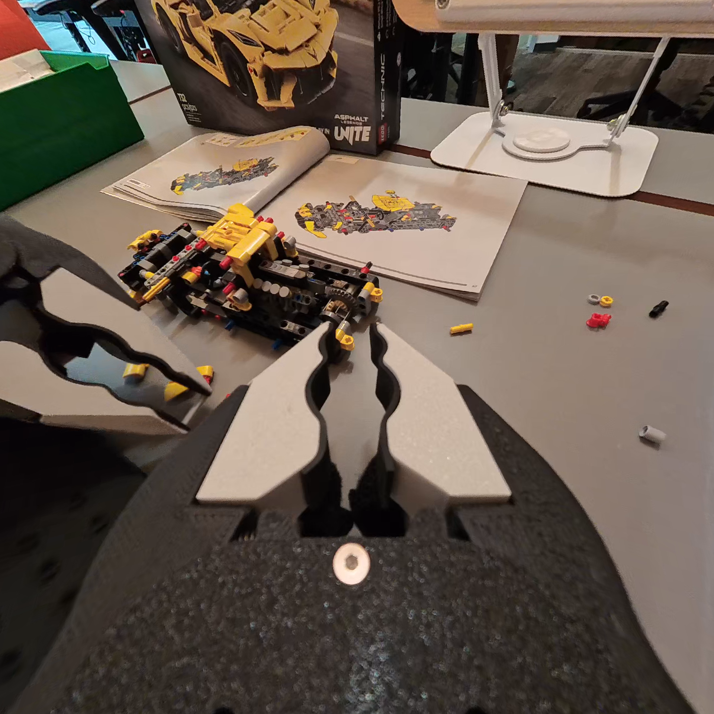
What's the camera depth reading for point (113, 125), in centimetres? Number only.
47.8
Does point (578, 39) lie beyond 150 cm of the camera?
Yes
Depth estimate for point (593, 5), please. Measure in centimetres. Number only.
21.2
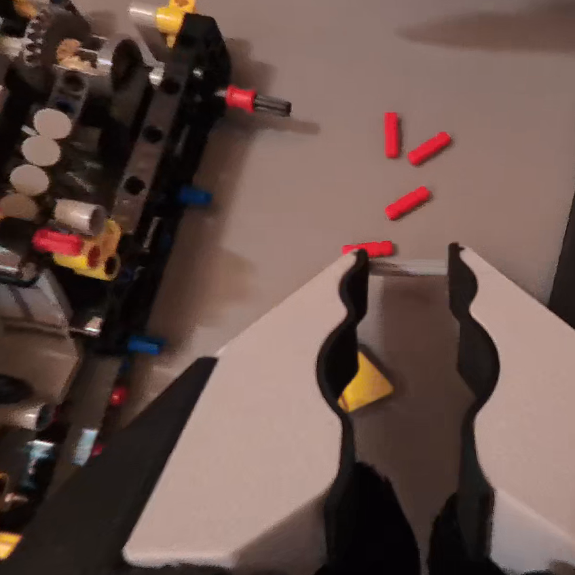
What's the camera depth reading for point (102, 351), in centimetres? Number only.
16.2
Does point (364, 399) lie beyond 20 cm of the camera?
No
Depth estimate for point (214, 541), please. Measure in centimetres. Number only.
6.8
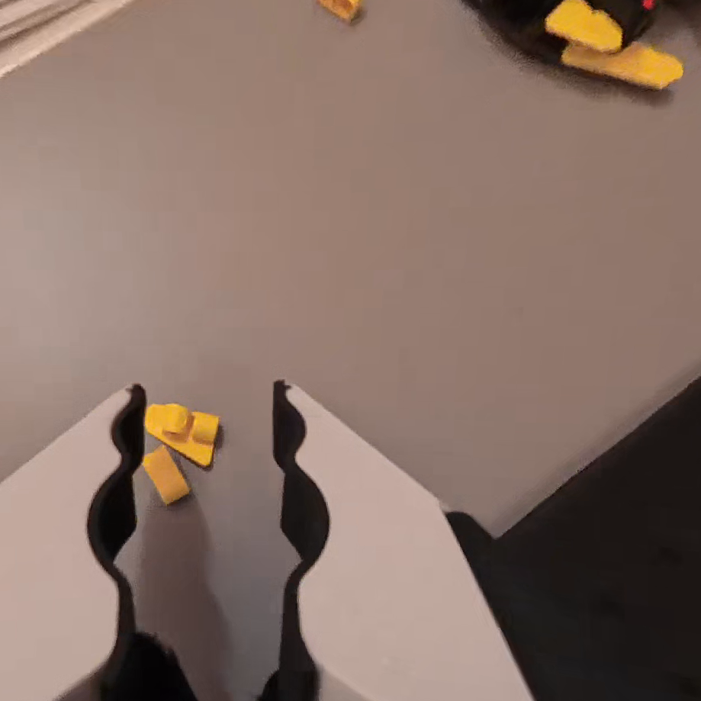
What's the camera depth reading for point (519, 693), in centimetres? Number only.
6.9
Does point (86, 114) lie beyond 14 cm of the camera?
Yes
Depth estimate for point (473, 487), please. Measure in centimetres. Number only.
18.9
